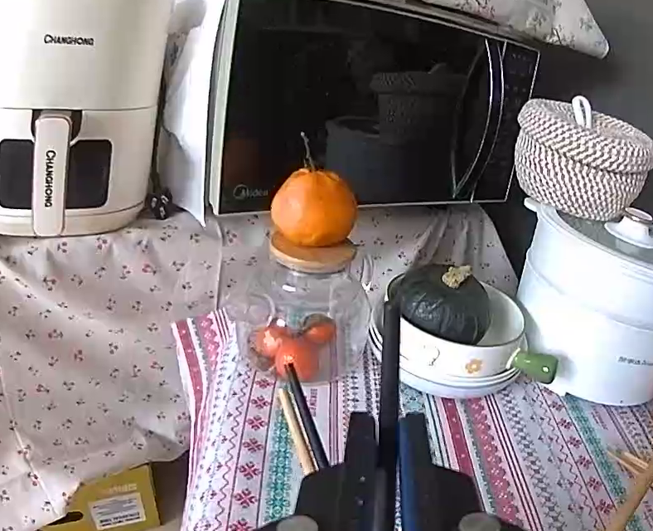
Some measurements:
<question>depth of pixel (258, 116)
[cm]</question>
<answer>approximately 50.9 cm</answer>
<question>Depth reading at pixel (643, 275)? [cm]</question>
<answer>approximately 41.7 cm</answer>
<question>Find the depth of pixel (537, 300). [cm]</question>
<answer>approximately 52.1 cm</answer>
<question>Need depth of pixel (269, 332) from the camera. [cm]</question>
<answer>approximately 49.2 cm</answer>
